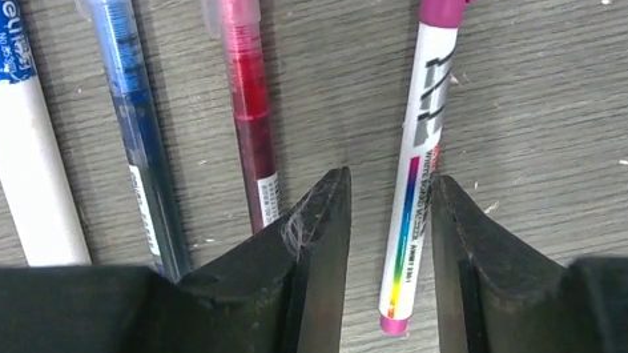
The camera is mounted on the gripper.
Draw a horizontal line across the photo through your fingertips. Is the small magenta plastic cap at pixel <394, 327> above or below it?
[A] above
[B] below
B

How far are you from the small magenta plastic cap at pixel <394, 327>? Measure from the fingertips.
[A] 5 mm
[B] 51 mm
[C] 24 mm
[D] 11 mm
B

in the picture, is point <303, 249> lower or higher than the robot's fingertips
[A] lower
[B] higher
A

